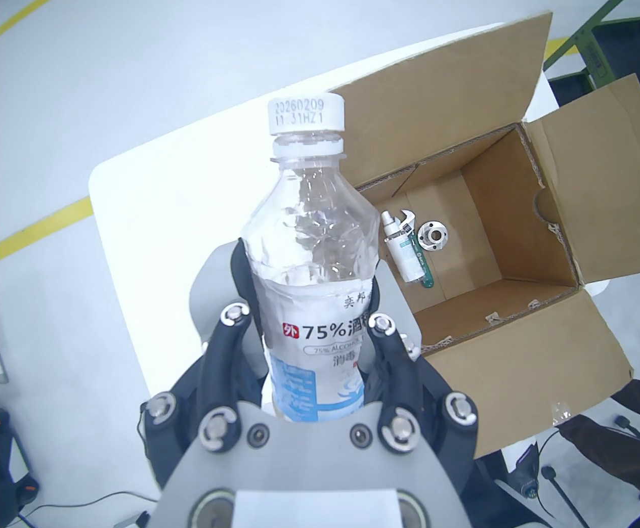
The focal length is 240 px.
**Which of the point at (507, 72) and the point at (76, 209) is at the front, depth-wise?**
The point at (507, 72) is nearer.

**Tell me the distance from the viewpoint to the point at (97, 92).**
117.5 cm.

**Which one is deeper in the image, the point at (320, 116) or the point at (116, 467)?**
The point at (116, 467) is farther.

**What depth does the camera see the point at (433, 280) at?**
I'd say 47.2 cm.

